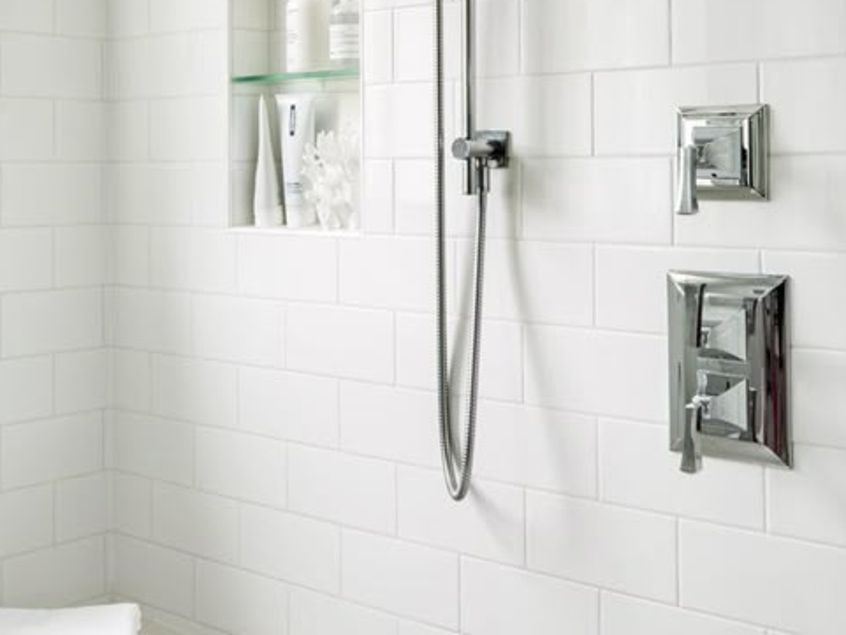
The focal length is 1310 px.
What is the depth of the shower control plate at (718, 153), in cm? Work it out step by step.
Opposite edges: (723, 106), (723, 199)
Physical size ≈ 11.5 cm
Size in the image = 199 - 106 = 93 px
Depth = focal length * physical size / size in the image = 1310 * 11.5 / 93 = 162.0 cm
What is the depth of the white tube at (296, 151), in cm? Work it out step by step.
Opposite edges: (295, 93), (303, 229)
Physical size ≈ 23.6 cm
Size in the image = sqrt((303 - 295)^2 + (229 - 93)^2) = 136 px
Depth = focal length * physical size / size in the image = 1310 * 23.6 / 136 = 227.3 cm
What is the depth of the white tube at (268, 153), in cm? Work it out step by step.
Opposite edges: (268, 97), (267, 229)
Physical size ≈ 23.1 cm
Size in the image = sqrt((268 - 267)^2 + (229 - 97)^2) = 132 px
Depth = focal length * physical size / size in the image = 1310 * 23.1 / 132 = 229.3 cm
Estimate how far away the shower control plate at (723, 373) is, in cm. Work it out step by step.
Opposite edges: (690, 273), (694, 472)
Physical size ≈ 25.0 cm
Size in the image = sqrt((694 - 690)^2 + (472 - 273)^2) = 199 px
Depth = focal length * physical size / size in the image = 1310 * 25.0 / 199 = 164.6 cm
